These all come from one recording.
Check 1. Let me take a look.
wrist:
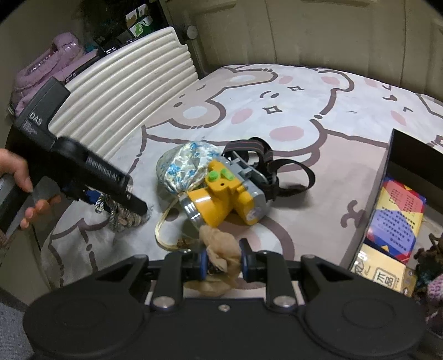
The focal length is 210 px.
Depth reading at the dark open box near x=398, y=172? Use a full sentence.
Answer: From the viewpoint of this photo, the dark open box near x=398, y=172 is 6.9 in away.
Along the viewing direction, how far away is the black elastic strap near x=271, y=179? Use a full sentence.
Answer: Looking through the camera, the black elastic strap near x=271, y=179 is about 7.5 in away.
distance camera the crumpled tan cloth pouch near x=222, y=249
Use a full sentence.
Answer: The range from the camera to the crumpled tan cloth pouch near x=222, y=249 is 4.5 in.
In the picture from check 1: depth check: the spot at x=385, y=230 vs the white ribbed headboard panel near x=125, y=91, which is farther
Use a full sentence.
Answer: Given the spot at x=385, y=230 and the white ribbed headboard panel near x=125, y=91, the farther one from the lens is the white ribbed headboard panel near x=125, y=91.
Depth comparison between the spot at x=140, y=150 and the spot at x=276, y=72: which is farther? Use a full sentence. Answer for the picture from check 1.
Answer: For the spot at x=140, y=150 versus the spot at x=276, y=72, the deeper object is the spot at x=276, y=72.
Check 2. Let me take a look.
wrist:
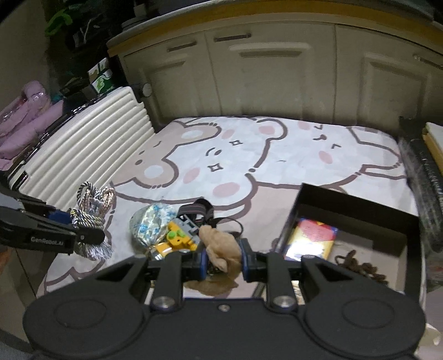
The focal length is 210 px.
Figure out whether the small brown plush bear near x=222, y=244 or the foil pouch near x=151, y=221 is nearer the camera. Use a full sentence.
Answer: Comparing the foil pouch near x=151, y=221 with the small brown plush bear near x=222, y=244, the nearer to the camera is the small brown plush bear.
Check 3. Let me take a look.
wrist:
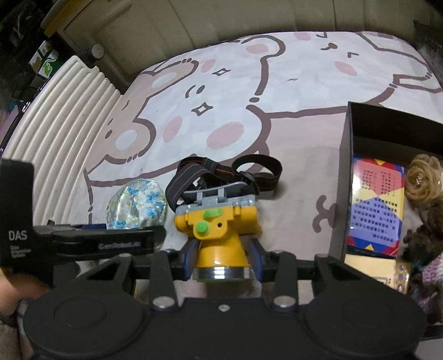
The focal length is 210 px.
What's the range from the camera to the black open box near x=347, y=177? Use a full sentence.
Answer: In this image, the depth of the black open box near x=347, y=177 is roughly 5.1 in.
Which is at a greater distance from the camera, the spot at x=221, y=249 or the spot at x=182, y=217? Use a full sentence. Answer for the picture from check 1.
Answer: Looking at the spot at x=221, y=249 and the spot at x=182, y=217, the one further back is the spot at x=182, y=217.
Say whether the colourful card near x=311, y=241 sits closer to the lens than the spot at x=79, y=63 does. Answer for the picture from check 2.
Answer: yes
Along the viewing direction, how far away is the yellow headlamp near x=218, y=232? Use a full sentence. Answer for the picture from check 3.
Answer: The photo places the yellow headlamp near x=218, y=232 at a depth of 5.3 in.
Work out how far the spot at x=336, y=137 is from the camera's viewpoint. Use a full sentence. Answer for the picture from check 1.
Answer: Relative to the camera, the spot at x=336, y=137 sits at a depth of 10.2 in.
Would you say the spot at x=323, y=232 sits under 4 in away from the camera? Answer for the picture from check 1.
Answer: no
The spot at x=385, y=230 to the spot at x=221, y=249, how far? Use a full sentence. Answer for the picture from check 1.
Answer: Between the spot at x=385, y=230 and the spot at x=221, y=249, the distance is 6.0 in.
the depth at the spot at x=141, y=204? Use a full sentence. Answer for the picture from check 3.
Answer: The spot at x=141, y=204 appears at a camera distance of 8.5 in.
